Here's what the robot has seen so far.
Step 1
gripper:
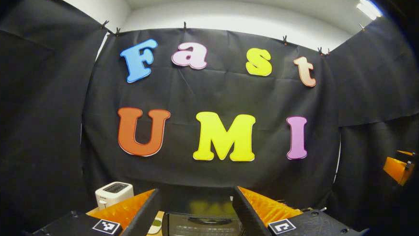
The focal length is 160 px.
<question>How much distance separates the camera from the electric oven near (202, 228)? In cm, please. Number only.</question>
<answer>37.8</answer>
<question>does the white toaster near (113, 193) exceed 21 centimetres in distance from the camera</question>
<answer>Yes</answer>
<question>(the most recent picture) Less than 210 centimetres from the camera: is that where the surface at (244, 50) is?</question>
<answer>Yes</answer>
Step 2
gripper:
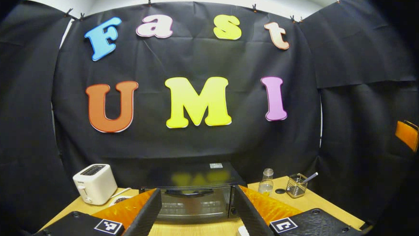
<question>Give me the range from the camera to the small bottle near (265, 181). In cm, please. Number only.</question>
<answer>48.2</answer>
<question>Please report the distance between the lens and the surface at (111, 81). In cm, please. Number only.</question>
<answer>66.6</answer>
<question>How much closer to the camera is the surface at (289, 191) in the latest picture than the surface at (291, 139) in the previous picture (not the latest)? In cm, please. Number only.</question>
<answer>27.2</answer>
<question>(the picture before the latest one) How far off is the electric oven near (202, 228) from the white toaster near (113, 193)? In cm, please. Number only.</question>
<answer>39.0</answer>
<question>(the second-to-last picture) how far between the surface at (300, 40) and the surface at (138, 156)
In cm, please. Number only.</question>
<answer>166.8</answer>
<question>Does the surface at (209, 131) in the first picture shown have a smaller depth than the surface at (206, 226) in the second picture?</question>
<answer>No</answer>
